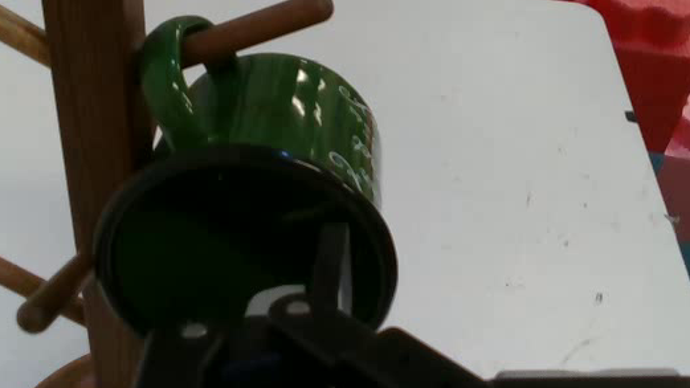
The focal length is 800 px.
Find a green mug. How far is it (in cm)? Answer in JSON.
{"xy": [266, 152], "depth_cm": 22.2}
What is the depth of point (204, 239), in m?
0.26
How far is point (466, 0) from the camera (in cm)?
85.2
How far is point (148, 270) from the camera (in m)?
0.25
